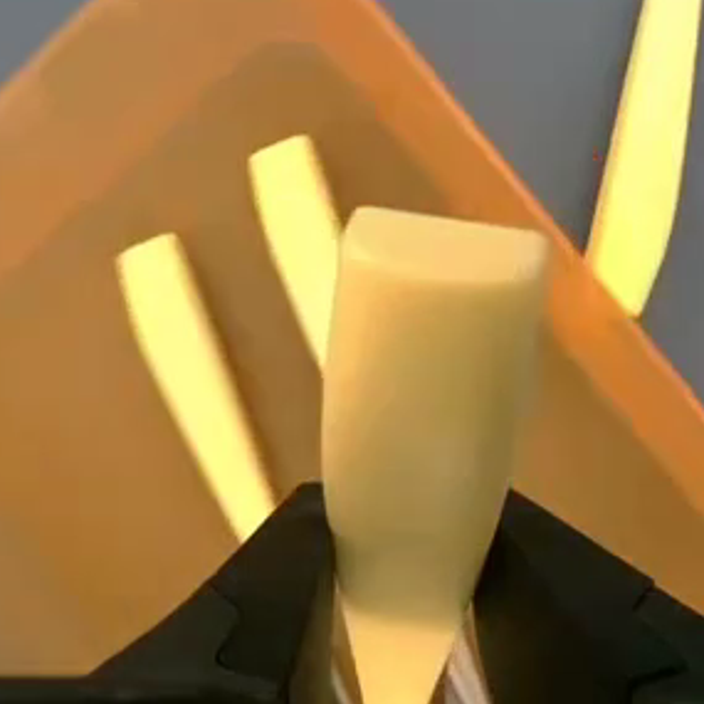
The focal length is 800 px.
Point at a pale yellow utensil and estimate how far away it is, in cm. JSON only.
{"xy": [408, 428], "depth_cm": 8.2}
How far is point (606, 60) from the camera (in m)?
0.209
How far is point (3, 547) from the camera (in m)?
0.237
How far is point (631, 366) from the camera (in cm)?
21.7
